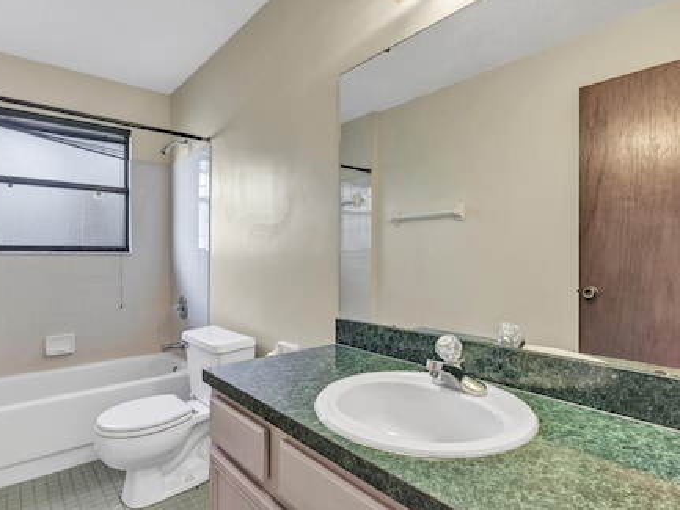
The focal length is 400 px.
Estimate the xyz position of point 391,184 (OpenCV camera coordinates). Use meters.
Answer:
(0.18, -0.25, 1.42)

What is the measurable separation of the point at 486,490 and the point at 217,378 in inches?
31.2

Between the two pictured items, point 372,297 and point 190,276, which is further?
point 190,276

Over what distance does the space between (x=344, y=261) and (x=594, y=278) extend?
0.89 m

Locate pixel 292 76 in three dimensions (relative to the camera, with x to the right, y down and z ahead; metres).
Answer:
(-0.23, -0.86, 1.92)

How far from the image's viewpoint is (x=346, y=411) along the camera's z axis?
3.27 feet

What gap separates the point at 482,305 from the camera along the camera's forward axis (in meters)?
1.17

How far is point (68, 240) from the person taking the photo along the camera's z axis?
2.87 m

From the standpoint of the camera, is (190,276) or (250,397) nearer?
(250,397)

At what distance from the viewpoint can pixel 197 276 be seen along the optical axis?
9.50ft

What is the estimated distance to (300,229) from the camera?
6.12 feet

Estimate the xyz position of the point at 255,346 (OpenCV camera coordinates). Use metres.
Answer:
(-0.47, 0.50, 2.16)

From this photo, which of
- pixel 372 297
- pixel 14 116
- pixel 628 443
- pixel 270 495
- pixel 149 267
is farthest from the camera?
pixel 149 267

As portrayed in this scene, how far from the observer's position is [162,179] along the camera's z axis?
3.28m

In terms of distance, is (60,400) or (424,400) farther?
(60,400)

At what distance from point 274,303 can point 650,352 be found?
5.13 ft

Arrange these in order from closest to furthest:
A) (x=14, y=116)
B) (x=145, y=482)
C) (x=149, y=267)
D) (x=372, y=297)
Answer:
(x=372, y=297)
(x=145, y=482)
(x=14, y=116)
(x=149, y=267)

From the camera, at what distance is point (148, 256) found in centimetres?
322

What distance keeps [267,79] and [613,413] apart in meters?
2.02

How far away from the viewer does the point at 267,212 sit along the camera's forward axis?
82.8 inches

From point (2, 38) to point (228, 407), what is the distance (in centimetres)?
279

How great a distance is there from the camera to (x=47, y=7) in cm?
210

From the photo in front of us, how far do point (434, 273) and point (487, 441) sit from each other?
24.8 inches
